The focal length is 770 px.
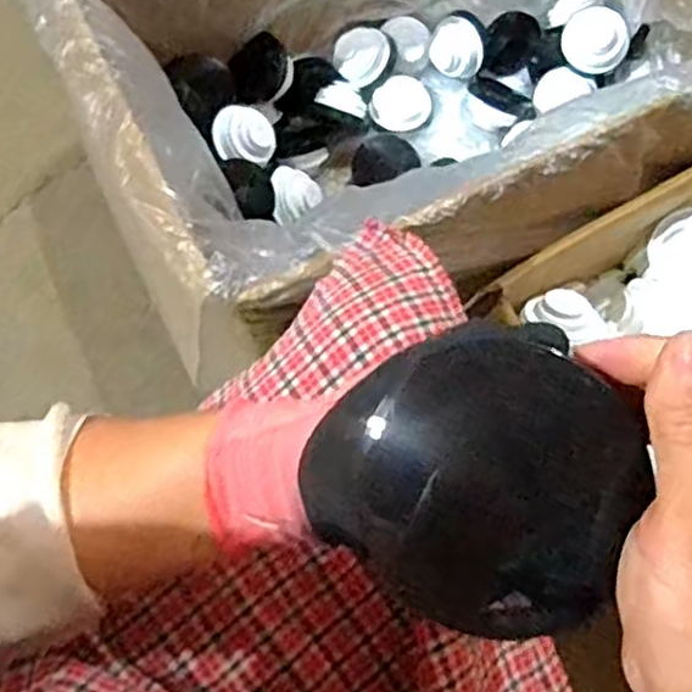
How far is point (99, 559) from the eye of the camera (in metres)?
0.341

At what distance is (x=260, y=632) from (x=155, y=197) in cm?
35.3

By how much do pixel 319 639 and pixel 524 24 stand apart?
2.826 feet

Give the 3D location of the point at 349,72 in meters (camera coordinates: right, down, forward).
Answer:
(0.004, -0.360, 0.991)

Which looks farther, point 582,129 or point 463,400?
point 582,129

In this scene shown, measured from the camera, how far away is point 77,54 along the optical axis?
70.1 cm

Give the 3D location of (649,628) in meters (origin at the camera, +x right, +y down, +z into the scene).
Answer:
(0.080, 0.074, 0.206)

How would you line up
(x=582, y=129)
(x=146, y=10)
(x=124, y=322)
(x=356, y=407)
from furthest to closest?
1. (x=124, y=322)
2. (x=146, y=10)
3. (x=582, y=129)
4. (x=356, y=407)

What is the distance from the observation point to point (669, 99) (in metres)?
0.633

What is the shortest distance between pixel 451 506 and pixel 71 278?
789 mm

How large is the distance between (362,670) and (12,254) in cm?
77.6

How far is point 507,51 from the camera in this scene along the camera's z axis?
1023mm

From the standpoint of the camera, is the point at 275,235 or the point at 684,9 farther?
the point at 684,9

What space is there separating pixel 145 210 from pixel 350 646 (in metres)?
0.367

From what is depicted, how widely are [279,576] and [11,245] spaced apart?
742 millimetres

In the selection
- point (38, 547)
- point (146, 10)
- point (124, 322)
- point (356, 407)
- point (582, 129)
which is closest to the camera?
point (356, 407)

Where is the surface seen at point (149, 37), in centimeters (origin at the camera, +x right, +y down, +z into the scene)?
(-21.5, -33.9, 83.7)

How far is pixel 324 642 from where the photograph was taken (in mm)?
440

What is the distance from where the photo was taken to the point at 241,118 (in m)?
0.898

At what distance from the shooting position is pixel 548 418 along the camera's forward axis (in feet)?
1.006

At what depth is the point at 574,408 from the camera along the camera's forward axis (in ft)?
0.996

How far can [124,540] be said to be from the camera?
0.338m

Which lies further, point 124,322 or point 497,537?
point 124,322
